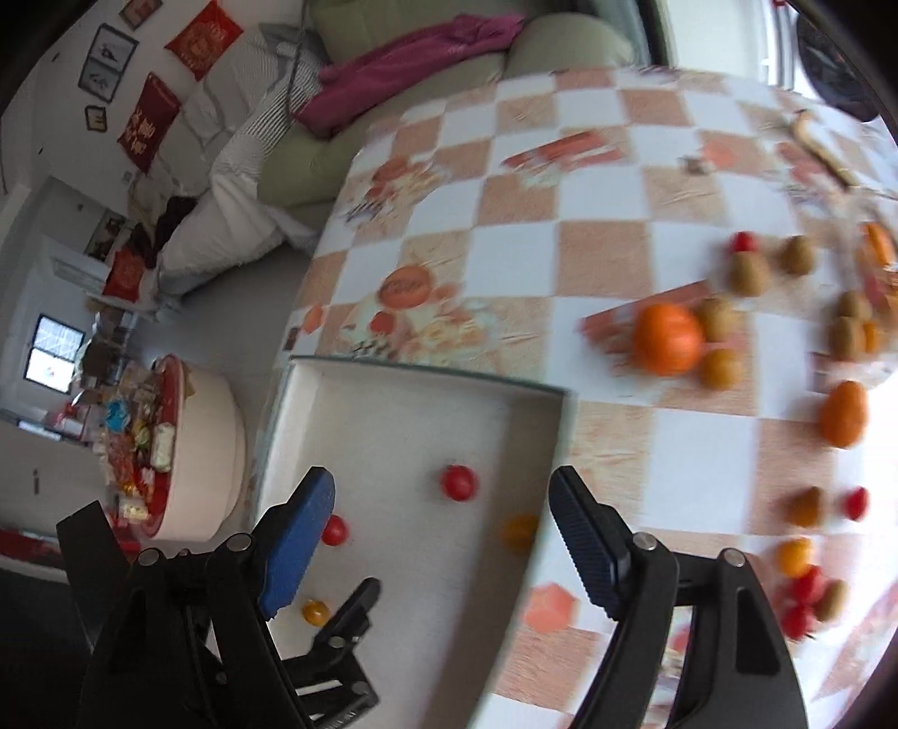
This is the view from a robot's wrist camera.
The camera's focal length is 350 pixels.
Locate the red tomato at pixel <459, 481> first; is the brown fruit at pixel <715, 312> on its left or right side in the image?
right
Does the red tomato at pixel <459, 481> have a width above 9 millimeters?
yes
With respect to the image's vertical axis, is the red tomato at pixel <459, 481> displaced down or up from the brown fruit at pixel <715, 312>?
down
